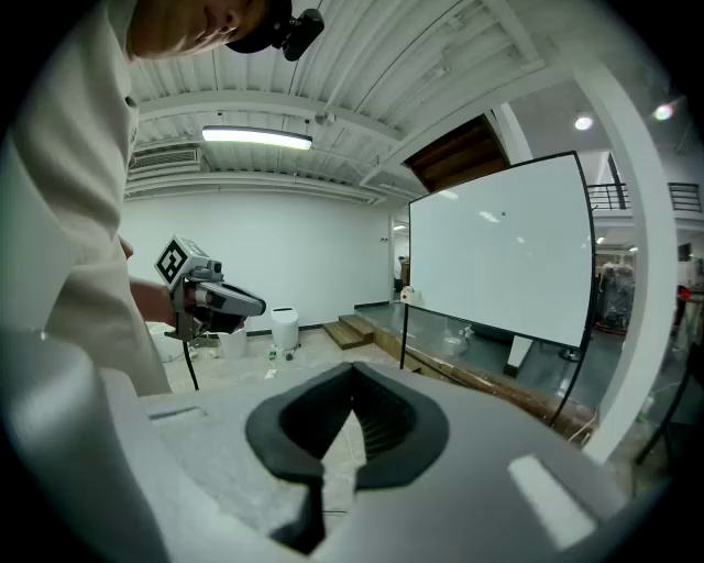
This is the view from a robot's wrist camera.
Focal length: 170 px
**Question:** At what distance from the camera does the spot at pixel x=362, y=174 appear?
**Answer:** About 2.40 m

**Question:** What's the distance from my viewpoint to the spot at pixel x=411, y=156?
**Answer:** About 2.08 m

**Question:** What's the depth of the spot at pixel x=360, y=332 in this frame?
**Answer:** About 2.51 m

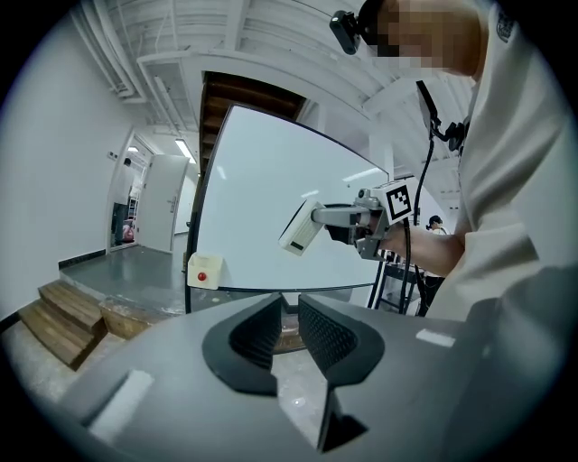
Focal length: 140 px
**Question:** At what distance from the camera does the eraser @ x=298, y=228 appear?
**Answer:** About 0.25 m

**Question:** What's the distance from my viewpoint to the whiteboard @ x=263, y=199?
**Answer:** About 0.60 m

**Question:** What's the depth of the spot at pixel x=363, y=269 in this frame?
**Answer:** About 0.86 m

